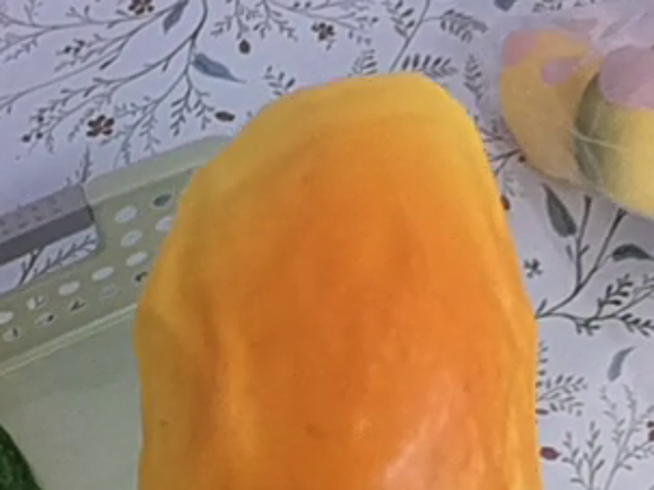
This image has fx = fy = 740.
<question>Taking 600 mm as the threshold, is point <145, 173> beyond it from the camera? Yes or no?</question>
<answer>no</answer>
<question>Please give distance of point <549, 182> from point <583, 104>. (in millimetres)</question>
<answer>77 mm</answer>
<question>Next, the distance between point <337, 348> and point <145, 173>. (in millimetres)</question>
<answer>192 mm</answer>
<question>Along the viewing direction, how far away is point <557, 141>? (in millimetres)</question>
<answer>339 mm</answer>
